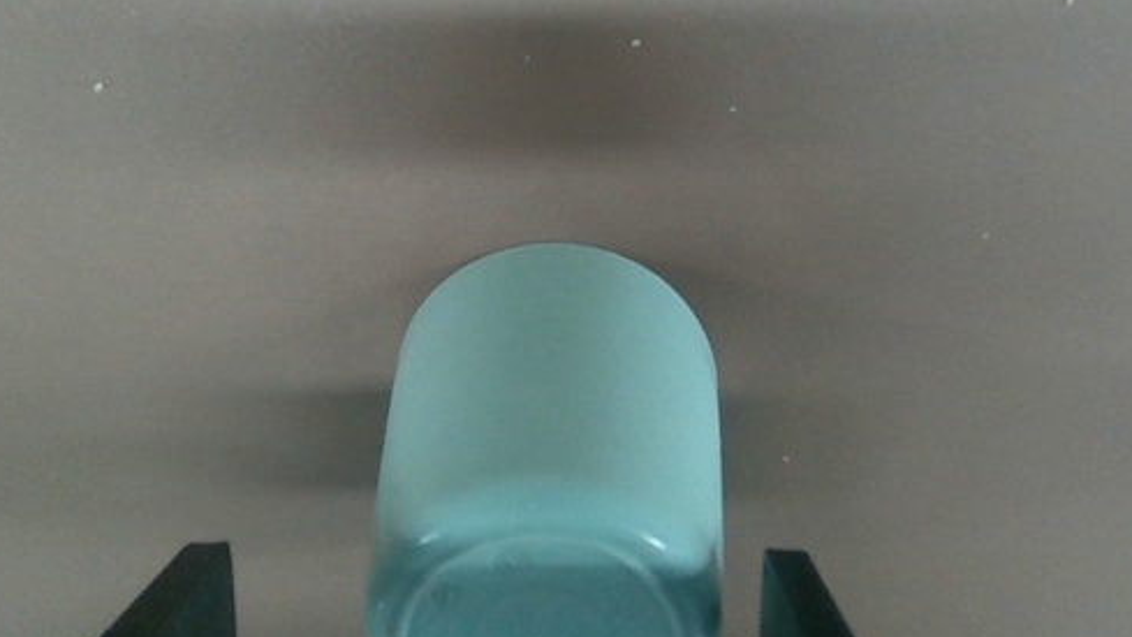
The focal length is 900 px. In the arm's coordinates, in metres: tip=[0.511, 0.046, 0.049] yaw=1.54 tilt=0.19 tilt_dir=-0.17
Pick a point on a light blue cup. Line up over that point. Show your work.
Light blue cup: at (542, 617)
Spot straight below the gripper: (507, 570)
Gap right in the picture ≈ 0.008 m
Gap up in the picture ≈ 0.014 m (as if seen from straight overhead; perspective puts the point's pixel below the landing spot)
Picture right, in the arm's axes = (cos(yaw), sin(yaw)) = (cos(1.54), sin(1.54)) = (0.031, 1.000)
Picture up, in the arm's axes = (-sin(yaw), cos(yaw)) = (-1.000, 0.031)
Move = gap right × picture right + gap up × picture up = 0.008 × (0.031, 1.000) + 0.014 × (-1.000, 0.031) = (-0.014, 0.008) m
Target = tip + move = (0.511, 0.046) + (-0.014, 0.008) = (0.497, 0.054) m
Distance to move = √((-0.014)² + 0.008²) = 0.016 m
Lined up before the move (within 0.02 m)? 0.016 < 0.02, so yes
